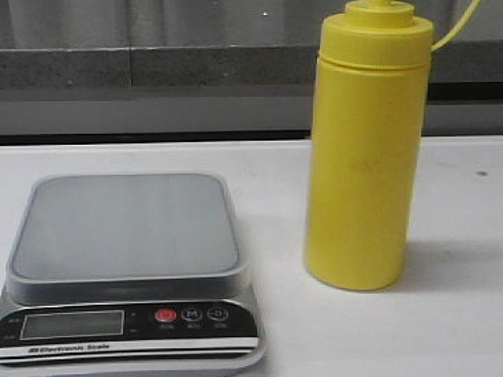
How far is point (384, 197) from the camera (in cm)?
39.7
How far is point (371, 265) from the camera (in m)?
0.42
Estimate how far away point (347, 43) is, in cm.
37.4
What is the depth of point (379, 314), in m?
0.40
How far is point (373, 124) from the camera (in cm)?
38.0
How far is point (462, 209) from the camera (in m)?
0.52
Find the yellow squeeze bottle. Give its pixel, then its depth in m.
(375, 59), 0.368 m
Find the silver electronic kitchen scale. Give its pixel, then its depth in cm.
(127, 298), 37.8 cm
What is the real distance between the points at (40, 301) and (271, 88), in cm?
36.8
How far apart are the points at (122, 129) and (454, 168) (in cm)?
31.4
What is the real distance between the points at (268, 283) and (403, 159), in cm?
11.5
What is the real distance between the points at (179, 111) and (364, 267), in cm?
30.8
